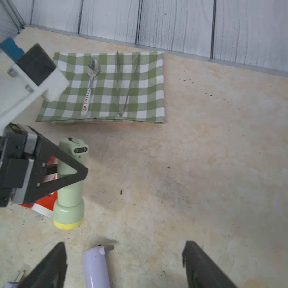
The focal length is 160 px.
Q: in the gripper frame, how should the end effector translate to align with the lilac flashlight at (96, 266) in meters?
0.049 meters left, then 0.174 meters down

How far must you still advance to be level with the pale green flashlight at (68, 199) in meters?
0.106 meters

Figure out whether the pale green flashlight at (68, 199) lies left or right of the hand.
Left

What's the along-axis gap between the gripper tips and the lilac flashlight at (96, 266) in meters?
0.090 meters

